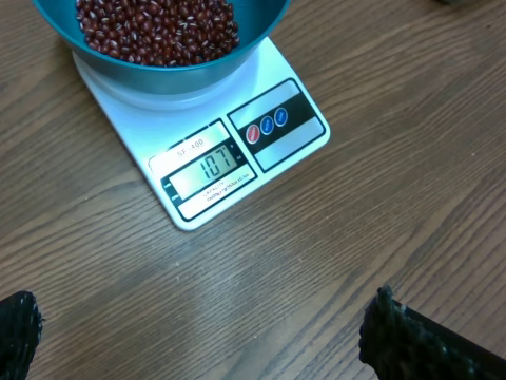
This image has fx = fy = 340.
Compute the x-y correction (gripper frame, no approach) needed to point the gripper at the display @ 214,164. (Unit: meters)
right: 0.005 meters and down: 0.026 meters
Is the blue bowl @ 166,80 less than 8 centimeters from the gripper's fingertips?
no
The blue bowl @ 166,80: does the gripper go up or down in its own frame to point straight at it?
up
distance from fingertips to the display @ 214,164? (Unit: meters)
~0.179 meters
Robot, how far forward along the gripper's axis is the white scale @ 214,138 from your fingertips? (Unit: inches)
~7.4 inches
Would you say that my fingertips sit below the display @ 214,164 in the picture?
yes
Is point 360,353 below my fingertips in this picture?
yes
